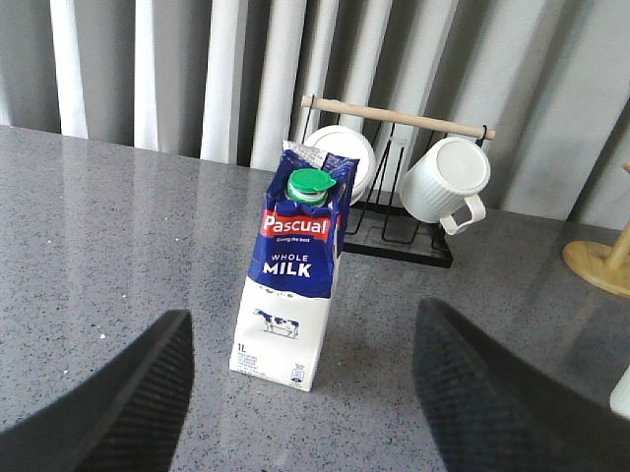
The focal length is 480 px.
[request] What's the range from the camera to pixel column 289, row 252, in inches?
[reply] 14.1in
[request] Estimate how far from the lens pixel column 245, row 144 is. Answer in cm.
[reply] 81.7cm
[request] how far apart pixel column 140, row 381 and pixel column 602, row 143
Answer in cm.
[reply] 86.6cm
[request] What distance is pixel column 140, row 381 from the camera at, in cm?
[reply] 8.2cm
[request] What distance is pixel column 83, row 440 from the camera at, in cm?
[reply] 6.7cm
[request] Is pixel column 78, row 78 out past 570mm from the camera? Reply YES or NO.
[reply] YES
